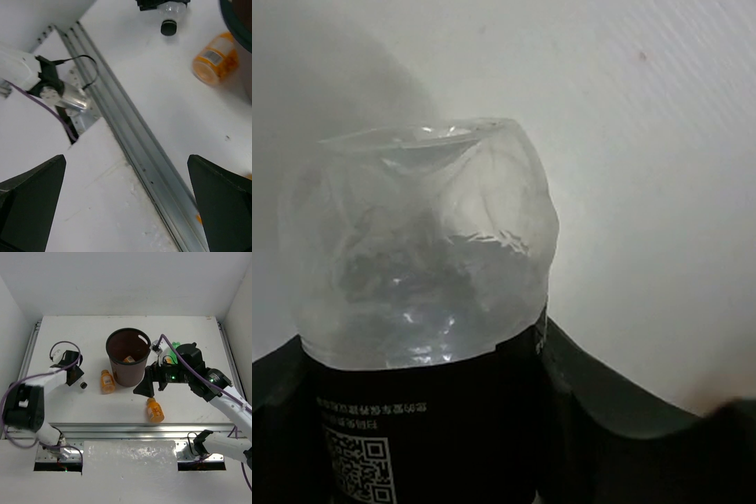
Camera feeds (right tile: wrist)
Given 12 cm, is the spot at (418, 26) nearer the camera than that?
No.

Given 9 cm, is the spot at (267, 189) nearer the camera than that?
No.

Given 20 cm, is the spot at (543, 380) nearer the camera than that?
Yes.

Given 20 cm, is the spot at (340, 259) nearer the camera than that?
Yes.

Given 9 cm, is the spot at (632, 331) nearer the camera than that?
No.

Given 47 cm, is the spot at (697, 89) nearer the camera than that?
Yes.

